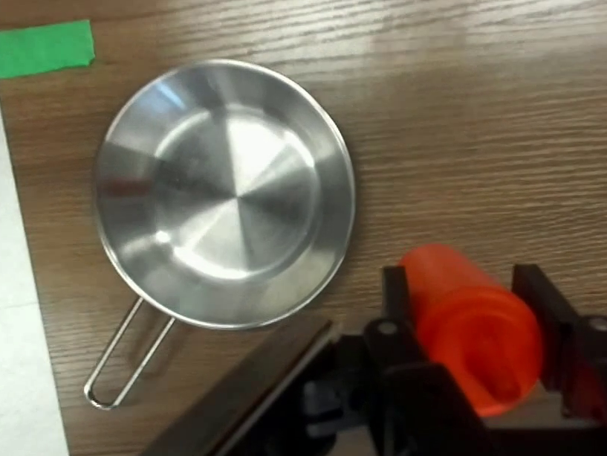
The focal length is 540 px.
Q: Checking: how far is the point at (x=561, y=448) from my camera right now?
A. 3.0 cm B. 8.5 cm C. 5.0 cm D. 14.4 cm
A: B
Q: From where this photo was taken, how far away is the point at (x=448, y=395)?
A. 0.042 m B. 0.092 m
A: B
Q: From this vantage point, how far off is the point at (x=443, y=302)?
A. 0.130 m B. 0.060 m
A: A
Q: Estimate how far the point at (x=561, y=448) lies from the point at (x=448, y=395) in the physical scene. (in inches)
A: 0.8 in
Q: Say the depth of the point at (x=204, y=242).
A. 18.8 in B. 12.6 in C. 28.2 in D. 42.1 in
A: B
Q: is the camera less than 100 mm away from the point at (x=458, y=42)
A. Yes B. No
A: B
